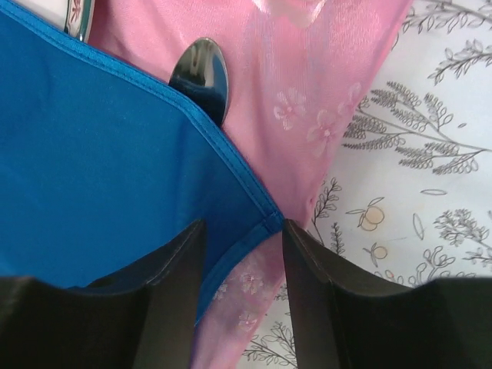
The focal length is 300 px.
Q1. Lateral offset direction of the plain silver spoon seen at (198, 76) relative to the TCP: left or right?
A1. Left.

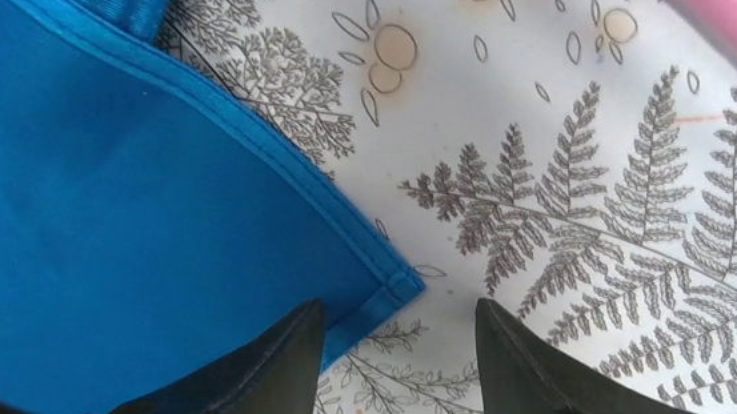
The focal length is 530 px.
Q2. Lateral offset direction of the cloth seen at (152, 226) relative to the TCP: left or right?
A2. Left.

